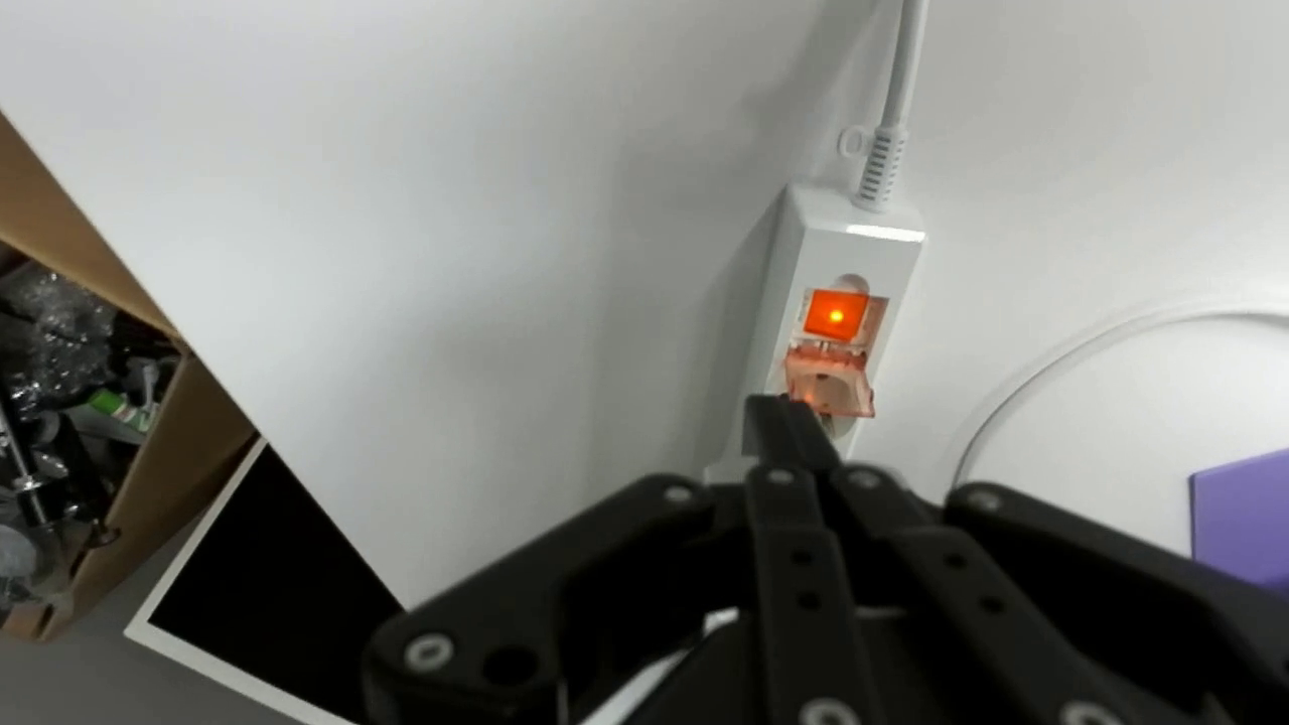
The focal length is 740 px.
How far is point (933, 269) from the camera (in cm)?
31.3
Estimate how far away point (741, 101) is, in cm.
27.7
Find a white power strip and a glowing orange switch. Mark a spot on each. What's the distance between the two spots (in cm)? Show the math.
White power strip: pixel (843, 255), depth ≈ 26.9 cm
Glowing orange switch: pixel (834, 315), depth ≈ 28.5 cm
Gap across the image ≈ 2.1 cm
Depth gap = 28.5 - 26.9 = 1.6 cm
Distance = √(gap across the image² + depth gap²) = √(2.1² + 1.6²) = 2.6 cm
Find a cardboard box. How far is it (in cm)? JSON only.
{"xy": [185, 461], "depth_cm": 86.2}
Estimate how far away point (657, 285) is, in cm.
32.2
